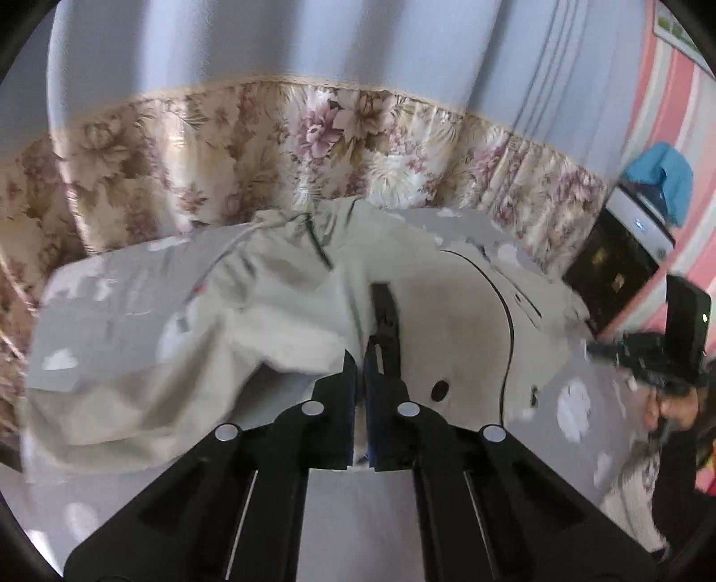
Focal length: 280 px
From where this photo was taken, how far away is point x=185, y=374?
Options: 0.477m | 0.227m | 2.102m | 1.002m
0.227m
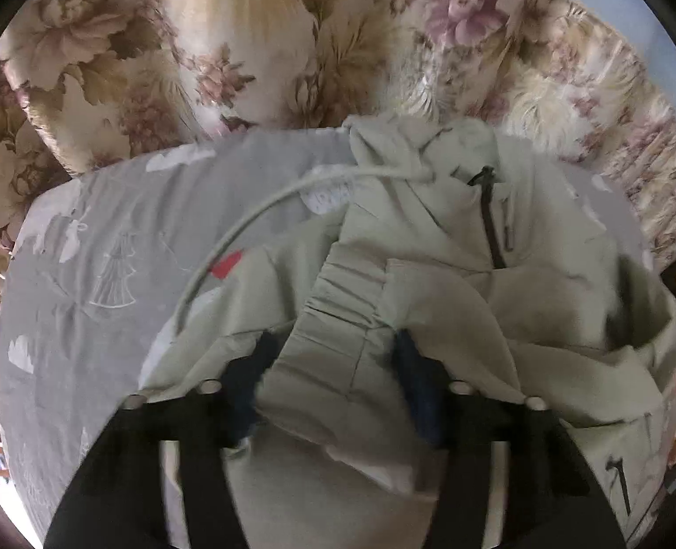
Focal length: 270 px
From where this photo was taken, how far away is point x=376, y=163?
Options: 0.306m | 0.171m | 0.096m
0.171m
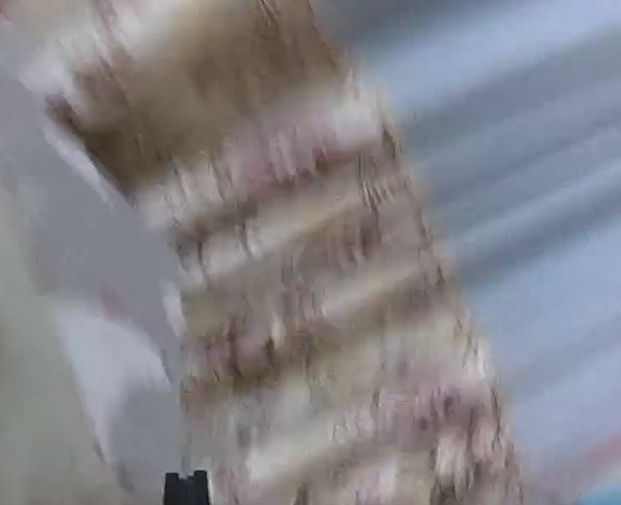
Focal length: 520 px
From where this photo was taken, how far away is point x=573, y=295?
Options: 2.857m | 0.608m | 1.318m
0.608m
